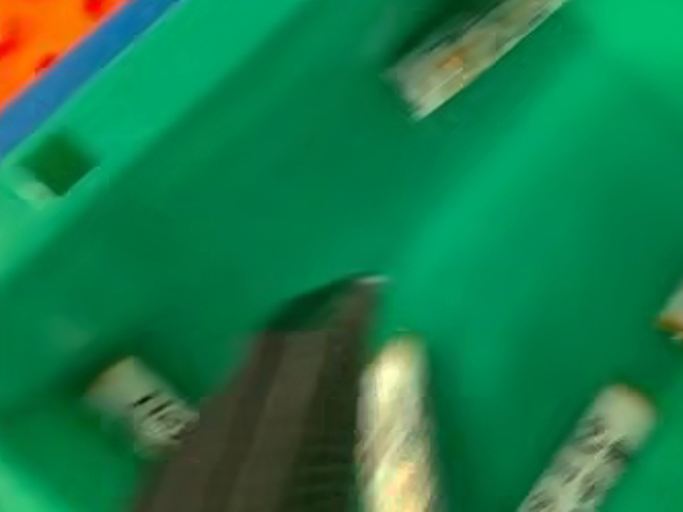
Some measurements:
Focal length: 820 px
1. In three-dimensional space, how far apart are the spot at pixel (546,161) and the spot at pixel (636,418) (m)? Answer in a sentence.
The estimated distance from the spot at pixel (636,418) to the spot at pixel (546,161) is 0.063 m.
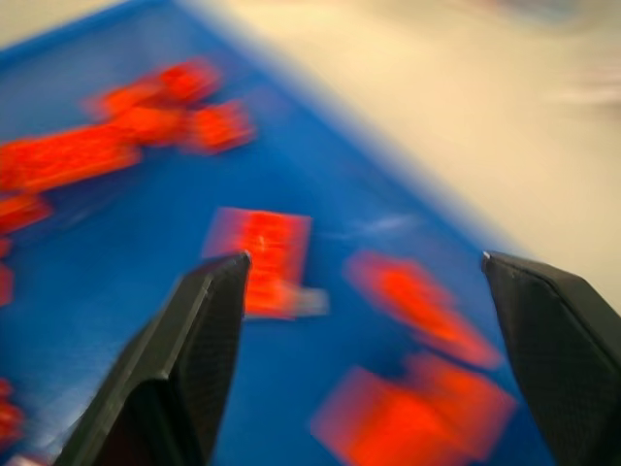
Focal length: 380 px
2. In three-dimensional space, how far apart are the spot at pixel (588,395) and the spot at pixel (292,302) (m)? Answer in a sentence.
The estimated distance from the spot at pixel (292,302) to the spot at pixel (588,395) is 0.136 m.
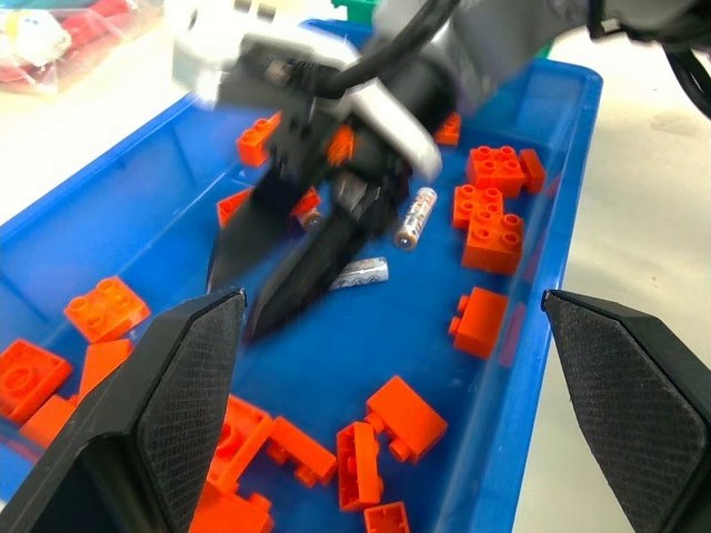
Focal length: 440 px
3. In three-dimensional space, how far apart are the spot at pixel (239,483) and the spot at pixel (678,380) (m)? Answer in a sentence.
The estimated distance from the spot at pixel (678,380) to the spot at pixel (239,483) is 0.161 m.
